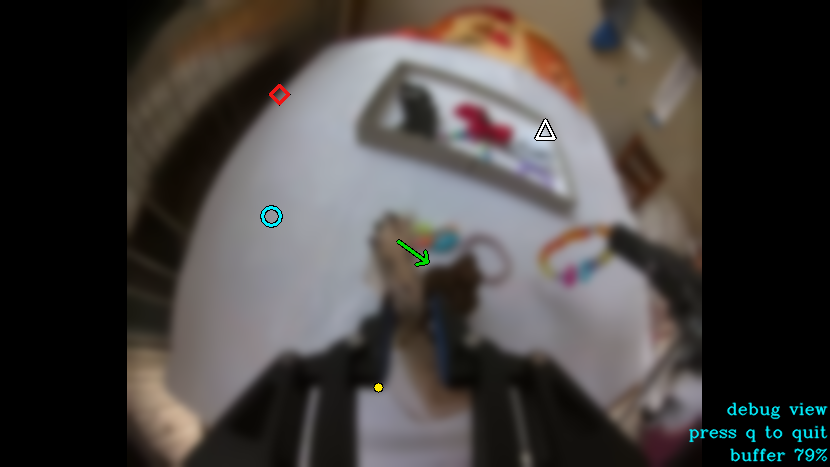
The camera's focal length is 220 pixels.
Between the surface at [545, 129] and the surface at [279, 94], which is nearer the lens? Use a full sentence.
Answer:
Depth-wise, of the surface at [279, 94] and the surface at [545, 129], the nearer is the surface at [279, 94].
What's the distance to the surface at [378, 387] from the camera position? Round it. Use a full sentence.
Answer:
The surface at [378, 387] lies at roughly 3in from the camera.
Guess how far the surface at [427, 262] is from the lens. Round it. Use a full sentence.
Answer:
From the viewpoint of this photo, the surface at [427, 262] is 8in away.
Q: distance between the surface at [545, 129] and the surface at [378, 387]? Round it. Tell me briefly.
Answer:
Straight-line distance, the surface at [545, 129] to the surface at [378, 387]: 20in.
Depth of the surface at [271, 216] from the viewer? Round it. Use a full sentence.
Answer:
The distance between the camera and the surface at [271, 216] comes out to 8in.
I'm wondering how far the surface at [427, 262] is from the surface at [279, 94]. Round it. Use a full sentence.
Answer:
Going straight from the surface at [279, 94] to the surface at [427, 262] covers 14in.
